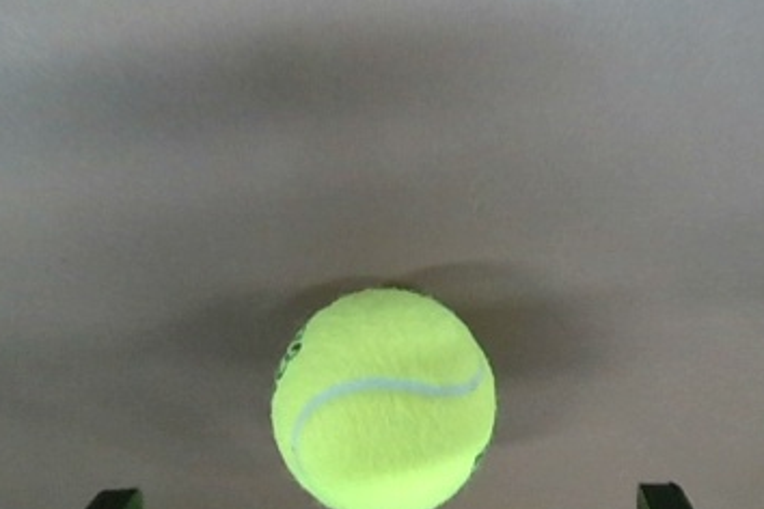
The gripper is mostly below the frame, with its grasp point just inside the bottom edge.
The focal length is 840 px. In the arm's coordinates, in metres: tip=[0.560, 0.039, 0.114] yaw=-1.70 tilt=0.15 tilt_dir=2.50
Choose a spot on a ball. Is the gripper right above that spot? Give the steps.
Ball: at (383, 410)
Going straight down, the gripper lands at: (429, 333)
Error right in the picture ≈ -0.011 m
Error up in the picture ≈ -0.015 m
Picture right, in the arm's axes = (cos(yaw), sin(yaw)) = (cos(-1.70), sin(-1.70)) = (-0.129, -0.992)
Picture up, in the arm's axes = (-sin(yaw), cos(yaw)) = (0.992, -0.129)
Move = error right × picture right + error up × picture up = -0.011 × (-0.129, -0.992) + (-0.015) × (0.992, -0.129) = (-0.013, 0.013) m
Goal = tip + move = (0.560, 0.039) + (-0.013, 0.013) = (0.547, 0.052) m
Length of the move = √((-0.013)² + 0.013²) = 0.018 m
Lined up (within 0.02 m)? 0.018 < 0.02, so yes
